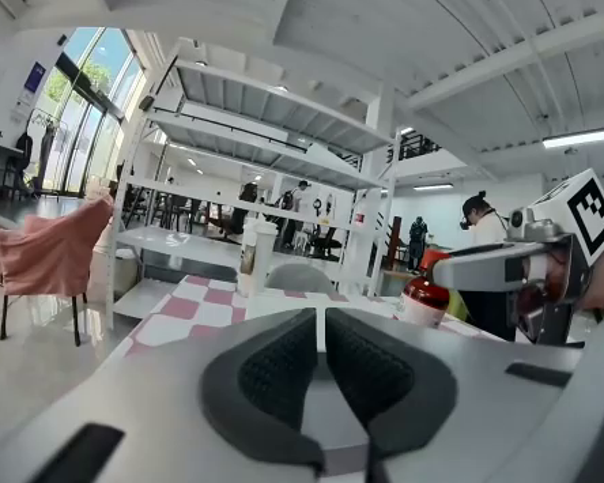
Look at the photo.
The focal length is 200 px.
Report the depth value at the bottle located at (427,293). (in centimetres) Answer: 16.7 cm
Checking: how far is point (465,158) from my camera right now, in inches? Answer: 111.4 in
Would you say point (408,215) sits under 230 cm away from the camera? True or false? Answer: false
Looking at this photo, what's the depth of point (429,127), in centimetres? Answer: 237.8 cm
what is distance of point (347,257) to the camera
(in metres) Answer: 2.263 m
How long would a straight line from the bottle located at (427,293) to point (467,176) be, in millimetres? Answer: 5789 mm
